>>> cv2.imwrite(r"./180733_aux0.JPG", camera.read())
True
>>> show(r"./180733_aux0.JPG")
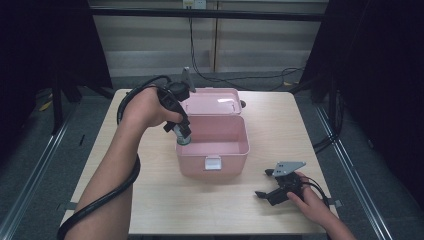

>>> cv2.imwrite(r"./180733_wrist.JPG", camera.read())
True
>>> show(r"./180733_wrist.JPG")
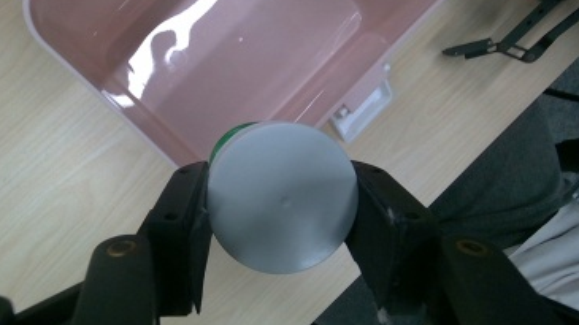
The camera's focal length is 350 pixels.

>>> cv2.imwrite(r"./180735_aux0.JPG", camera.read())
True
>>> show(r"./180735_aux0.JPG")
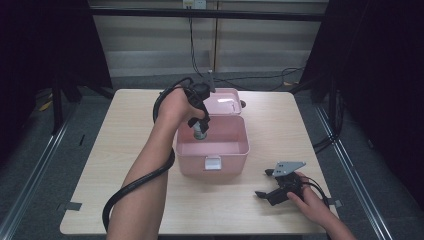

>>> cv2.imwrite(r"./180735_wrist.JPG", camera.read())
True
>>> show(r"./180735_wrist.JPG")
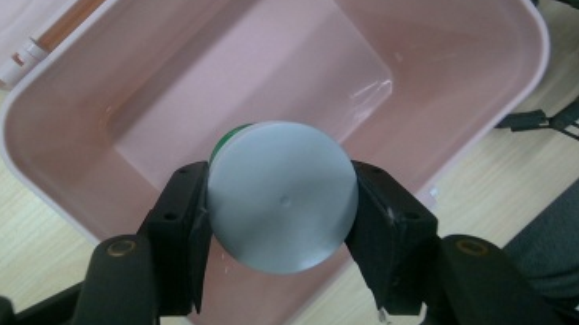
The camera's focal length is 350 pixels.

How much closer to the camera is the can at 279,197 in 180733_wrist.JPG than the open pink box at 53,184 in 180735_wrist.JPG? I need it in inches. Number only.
2.5
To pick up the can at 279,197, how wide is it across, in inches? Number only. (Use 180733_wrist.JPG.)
1.5
